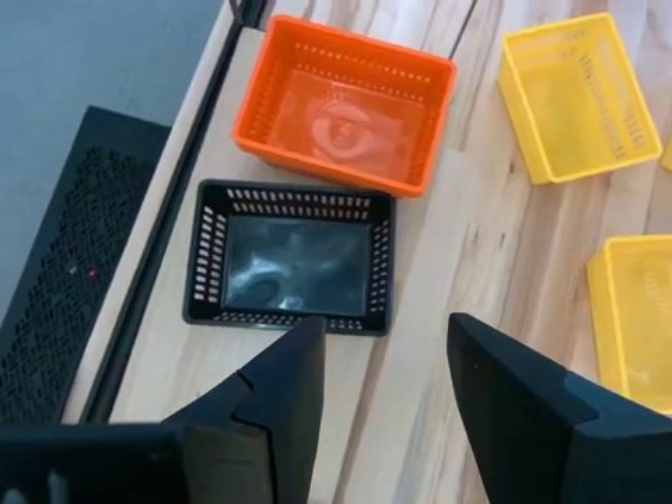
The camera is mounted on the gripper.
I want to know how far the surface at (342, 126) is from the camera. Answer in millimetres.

424

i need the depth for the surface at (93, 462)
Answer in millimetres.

36

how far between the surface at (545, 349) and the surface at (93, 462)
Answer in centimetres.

46.3

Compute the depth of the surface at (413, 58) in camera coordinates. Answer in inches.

14.5

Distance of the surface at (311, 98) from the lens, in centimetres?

42.6

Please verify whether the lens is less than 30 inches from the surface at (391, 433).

yes

